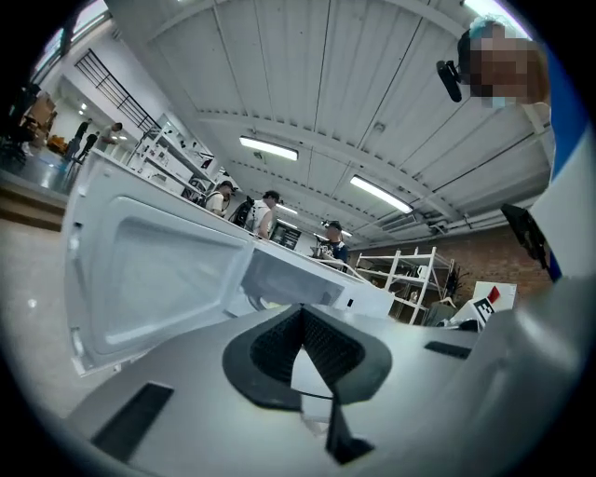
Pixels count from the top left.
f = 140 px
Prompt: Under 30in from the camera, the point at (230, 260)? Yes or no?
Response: yes

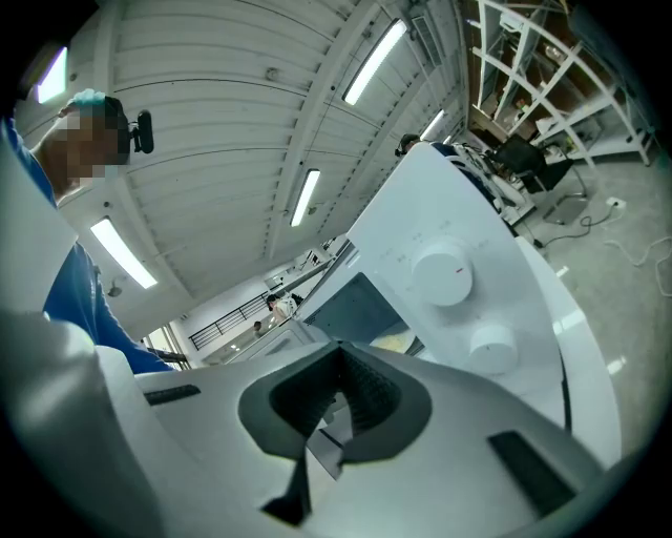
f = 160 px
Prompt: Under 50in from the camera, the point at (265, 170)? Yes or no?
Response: no

